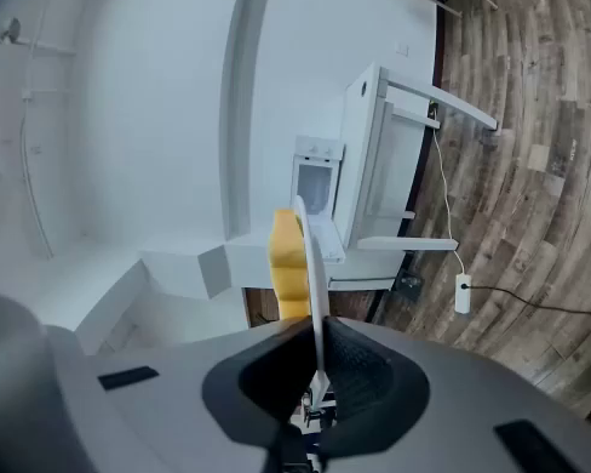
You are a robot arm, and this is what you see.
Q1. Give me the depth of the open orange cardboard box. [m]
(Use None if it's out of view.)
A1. None

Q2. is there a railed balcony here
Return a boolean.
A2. False

Q3. Where in the image can you see the plate? (Use None if it's out of view.)
A3. (313, 279)

